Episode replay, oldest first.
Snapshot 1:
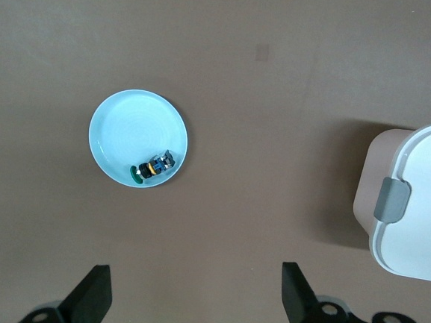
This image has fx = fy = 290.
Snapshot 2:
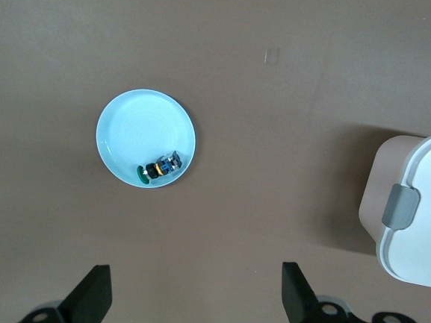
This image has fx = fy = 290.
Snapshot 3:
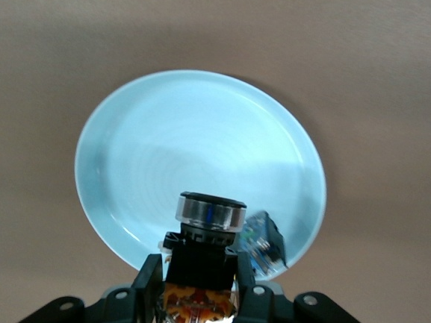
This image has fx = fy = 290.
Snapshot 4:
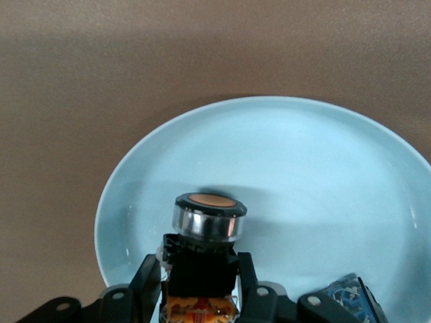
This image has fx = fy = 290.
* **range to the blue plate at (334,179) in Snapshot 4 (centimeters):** 14.4
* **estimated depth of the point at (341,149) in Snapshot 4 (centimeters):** 13.6
